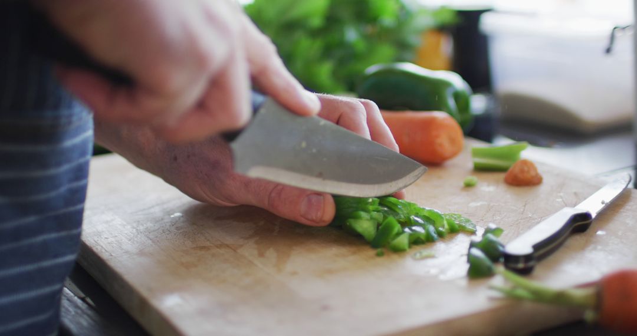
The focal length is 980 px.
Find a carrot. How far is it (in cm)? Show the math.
Location: (425, 134)
Opposite edges: (383, 118), (462, 147)
Size in pixels = √((462 - 383)² + (147 - 118)²) = 84 px
Physical size ≈ 7.2 cm
Distance = focal length · physical size / size in pixels = 980 · 7.2 / 84 = 84.0 cm
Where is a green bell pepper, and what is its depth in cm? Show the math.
Location: (416, 90)
Opposite edges: (361, 79), (469, 101)
Size in pixels = √((469 - 361)² + (101 - 79)²) = 110 px
Physical size ≈ 10.3 cm
Distance = focal length · physical size / size in pixels = 980 · 10.3 / 110 = 91.8 cm
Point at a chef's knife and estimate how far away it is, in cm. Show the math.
Location: (279, 140)
Opposite edges: (34, 41), (407, 184)
Size in pixels = √((407 - 34)² + (184 - 41)²) = 399 px
Physical size ≈ 25.4 cm
Distance = focal length · physical size / size in pixels = 980 · 25.4 / 399 = 62.4 cm
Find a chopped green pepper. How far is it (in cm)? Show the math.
Location: (396, 222)
Opposite edges: (335, 216), (475, 230)
Size in pixels = √((475 - 335)² + (230 - 216)²) = 141 px
Physical size ≈ 9.6 cm
Distance = focal length · physical size / size in pixels = 980 · 9.6 / 141 = 66.7 cm
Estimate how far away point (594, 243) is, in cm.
65.0
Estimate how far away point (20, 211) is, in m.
0.59
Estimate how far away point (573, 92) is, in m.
0.97
